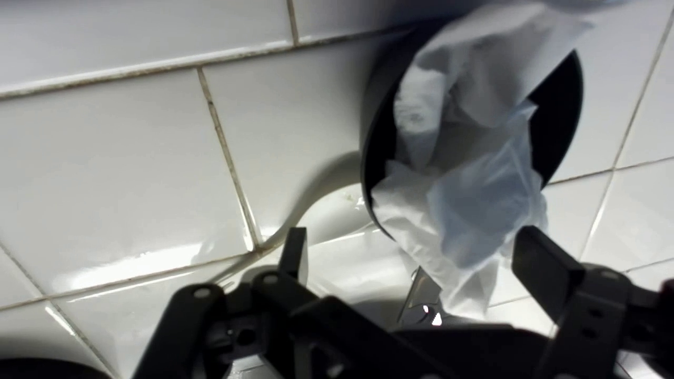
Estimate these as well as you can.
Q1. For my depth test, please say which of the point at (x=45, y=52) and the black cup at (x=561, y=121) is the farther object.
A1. The more distant is the black cup at (x=561, y=121).

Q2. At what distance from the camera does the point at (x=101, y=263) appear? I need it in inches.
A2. It's about 7.8 inches away.

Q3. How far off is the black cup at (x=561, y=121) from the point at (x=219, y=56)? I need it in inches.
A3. My estimate is 5.6 inches.

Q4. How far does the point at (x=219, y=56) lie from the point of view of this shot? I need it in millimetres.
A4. That's 152 millimetres.

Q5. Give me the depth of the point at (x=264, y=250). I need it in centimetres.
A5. It's 21.7 centimetres away.

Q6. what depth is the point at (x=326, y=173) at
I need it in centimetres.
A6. About 19.6 centimetres.

